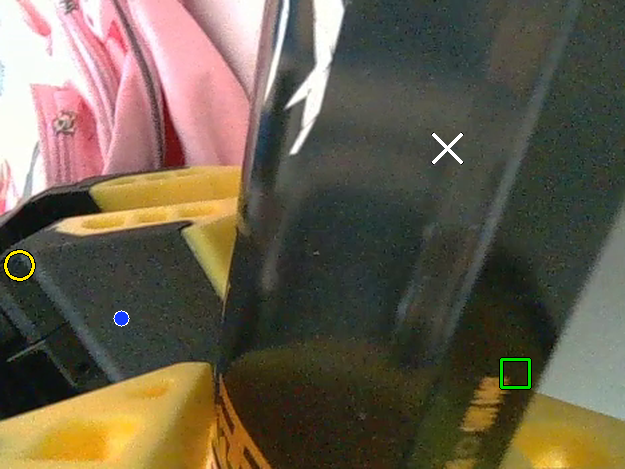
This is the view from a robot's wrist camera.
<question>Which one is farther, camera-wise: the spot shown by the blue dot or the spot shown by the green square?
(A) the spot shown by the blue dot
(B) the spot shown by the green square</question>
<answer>A</answer>
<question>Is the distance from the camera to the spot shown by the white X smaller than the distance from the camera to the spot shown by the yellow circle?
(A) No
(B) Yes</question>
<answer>B</answer>
